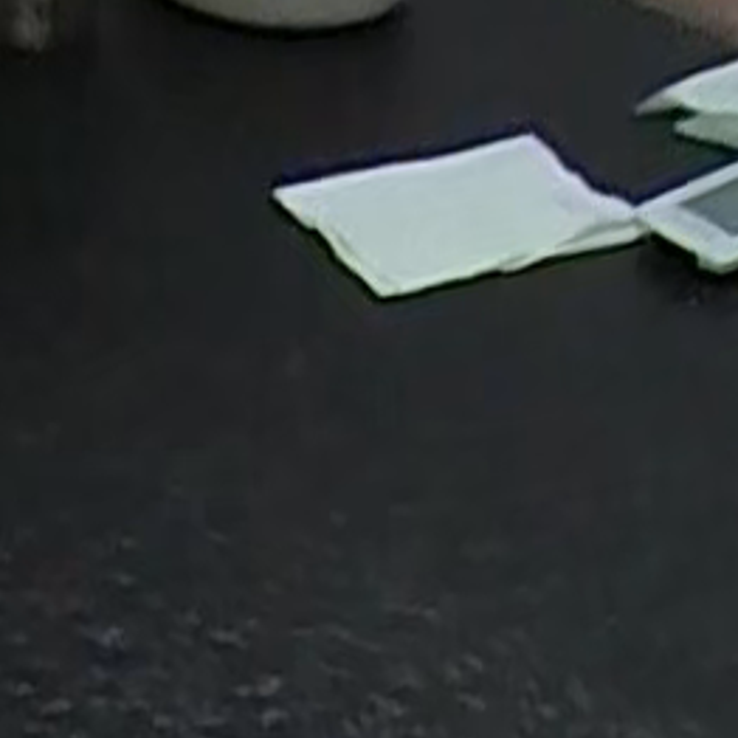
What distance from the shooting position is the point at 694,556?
554 mm

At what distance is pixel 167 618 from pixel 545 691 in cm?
10.9

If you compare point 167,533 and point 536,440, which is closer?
point 167,533

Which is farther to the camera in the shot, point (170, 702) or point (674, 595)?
point (674, 595)

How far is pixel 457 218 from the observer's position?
84.8cm

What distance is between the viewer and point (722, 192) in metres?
0.786

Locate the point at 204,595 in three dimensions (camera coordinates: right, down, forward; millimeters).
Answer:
(-48, 66, 526)

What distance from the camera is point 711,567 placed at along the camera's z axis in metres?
0.550

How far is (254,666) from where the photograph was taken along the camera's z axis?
49.9 centimetres

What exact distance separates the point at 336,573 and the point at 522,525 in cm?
6.8

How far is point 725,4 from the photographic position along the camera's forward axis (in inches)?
57.17

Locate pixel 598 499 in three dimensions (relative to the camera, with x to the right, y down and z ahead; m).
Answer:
(0.076, 0.043, 0.586)

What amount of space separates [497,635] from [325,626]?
50 mm

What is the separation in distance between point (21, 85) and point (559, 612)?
17.29 inches

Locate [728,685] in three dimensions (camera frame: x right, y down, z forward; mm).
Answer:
(104, 92, 506)

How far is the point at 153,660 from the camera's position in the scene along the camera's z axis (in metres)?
0.494

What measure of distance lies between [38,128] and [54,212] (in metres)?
0.154

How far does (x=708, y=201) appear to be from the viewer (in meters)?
0.781

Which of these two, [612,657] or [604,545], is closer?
[612,657]

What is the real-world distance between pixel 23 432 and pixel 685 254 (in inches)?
11.89

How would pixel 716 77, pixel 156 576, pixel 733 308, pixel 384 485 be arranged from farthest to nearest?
1. pixel 716 77
2. pixel 733 308
3. pixel 384 485
4. pixel 156 576

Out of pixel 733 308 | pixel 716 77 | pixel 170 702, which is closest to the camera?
pixel 170 702

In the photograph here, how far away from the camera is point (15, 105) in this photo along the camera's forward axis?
862mm
